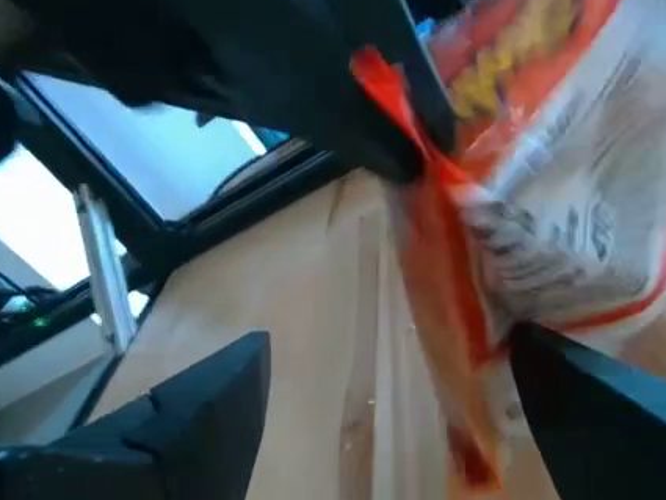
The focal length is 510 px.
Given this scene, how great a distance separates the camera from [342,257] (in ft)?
1.031

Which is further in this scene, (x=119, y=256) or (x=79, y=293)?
(x=79, y=293)

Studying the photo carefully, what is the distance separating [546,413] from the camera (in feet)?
0.294

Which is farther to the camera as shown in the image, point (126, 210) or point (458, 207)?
point (126, 210)

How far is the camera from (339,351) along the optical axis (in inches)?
9.54

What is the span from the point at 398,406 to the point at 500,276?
108 mm

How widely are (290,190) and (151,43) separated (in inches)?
13.43

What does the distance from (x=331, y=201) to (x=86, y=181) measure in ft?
0.687

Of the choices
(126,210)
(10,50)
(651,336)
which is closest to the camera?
(10,50)

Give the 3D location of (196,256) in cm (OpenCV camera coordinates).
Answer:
(-12.6, 0.6, 47.5)

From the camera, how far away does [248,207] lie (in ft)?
1.496

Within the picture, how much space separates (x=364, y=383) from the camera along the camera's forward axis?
21.4 cm

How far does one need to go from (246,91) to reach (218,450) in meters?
0.060

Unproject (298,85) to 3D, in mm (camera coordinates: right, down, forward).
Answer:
(-5, -25, 76)

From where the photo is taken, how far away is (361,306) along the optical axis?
0.854 feet

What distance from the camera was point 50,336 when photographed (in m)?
0.557

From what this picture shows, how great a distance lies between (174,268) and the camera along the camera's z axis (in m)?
0.477

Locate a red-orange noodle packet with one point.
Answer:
(527,179)
